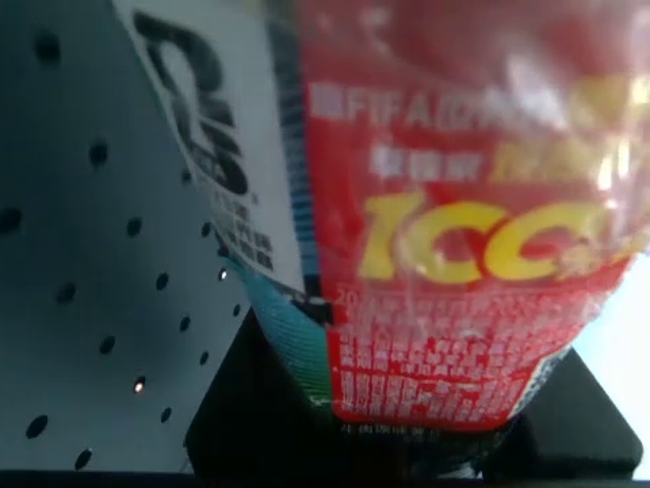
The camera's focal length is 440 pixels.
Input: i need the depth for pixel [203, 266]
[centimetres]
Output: ~16.3 centimetres
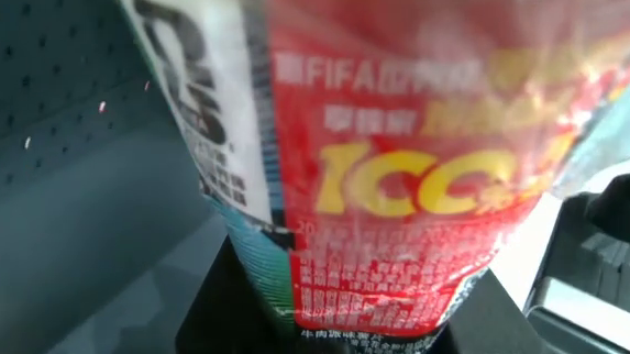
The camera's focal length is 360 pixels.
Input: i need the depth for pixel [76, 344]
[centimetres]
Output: ~23.9 centimetres
